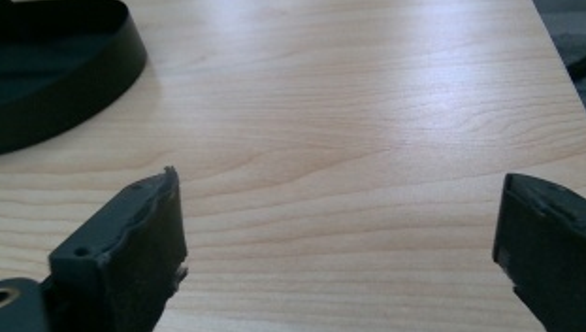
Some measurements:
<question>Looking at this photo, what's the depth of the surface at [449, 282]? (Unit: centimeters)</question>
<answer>13.2 cm</answer>
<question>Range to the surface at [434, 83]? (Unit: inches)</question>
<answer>8.4 in</answer>
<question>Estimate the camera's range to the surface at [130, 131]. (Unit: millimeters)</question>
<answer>234 mm</answer>
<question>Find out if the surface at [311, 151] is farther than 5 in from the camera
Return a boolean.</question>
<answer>true</answer>
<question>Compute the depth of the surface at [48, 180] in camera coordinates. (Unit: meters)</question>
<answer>0.215 m</answer>
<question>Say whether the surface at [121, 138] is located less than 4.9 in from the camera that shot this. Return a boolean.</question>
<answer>false</answer>
